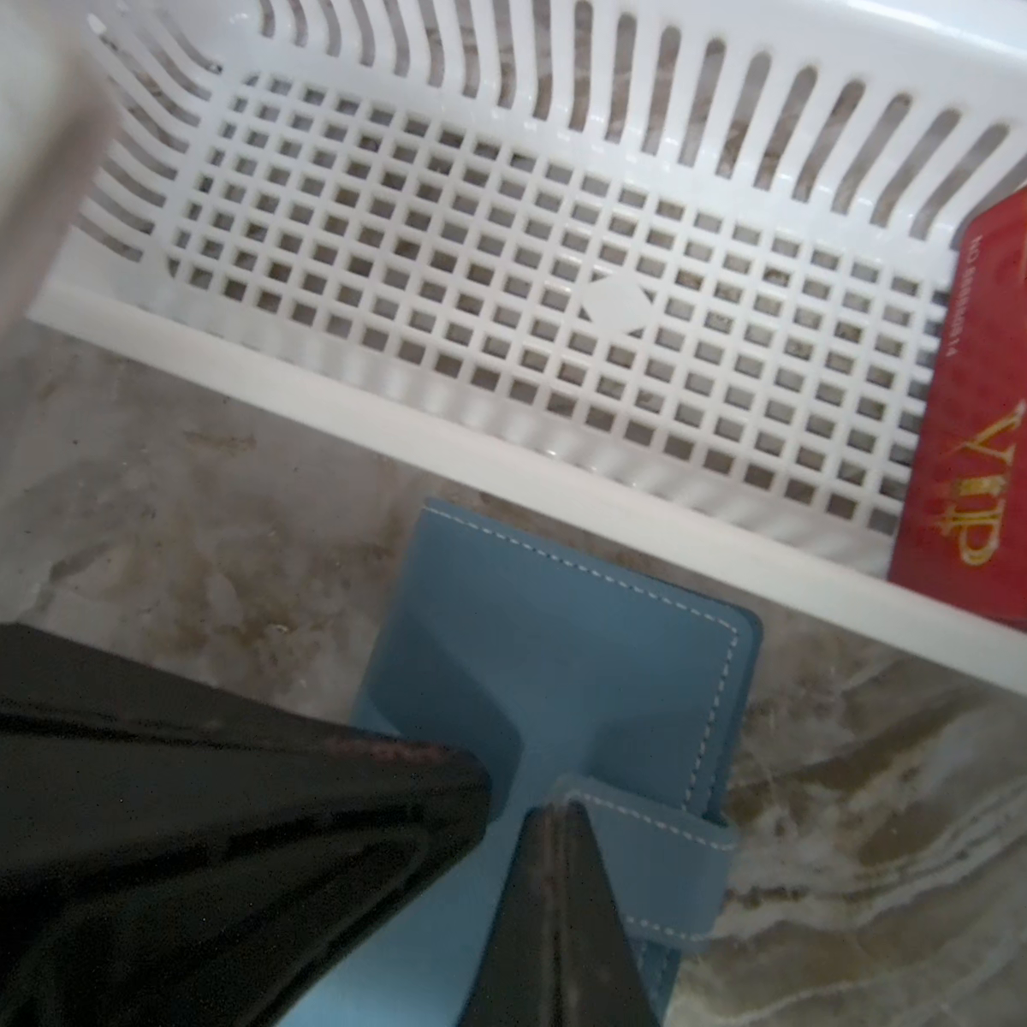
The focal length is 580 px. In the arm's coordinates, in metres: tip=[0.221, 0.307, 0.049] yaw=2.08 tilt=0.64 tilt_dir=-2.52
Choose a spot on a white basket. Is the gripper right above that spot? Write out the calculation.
White basket: at (571, 272)
Spot straight below the gripper: (558, 796)
Gap right in the image ~ 0.003 m
Gap up in the image ~ 0.112 m
Image right, in the arm's axes = (cos(yaw), sin(yaw)) = (cos(2.08), sin(2.08)) = (-0.487, 0.873)
Image up, in the arm's axes = (-sin(yaw), cos(yaw)) = (-0.873, -0.487)
Move = gap right * image right + gap up * image up = 0.003 * (-0.487, 0.873) + 0.112 * (-0.873, -0.487) = (-0.099, -0.052) m
Goal = tip + move = (0.221, 0.307) + (-0.099, -0.052) = (0.122, 0.255) m
Length of the move = sqrt((-0.099)**2 + (-0.052)**2) = 0.112 m
Lined up (within 0.02 m)? 0.112 >= 0.02, so no
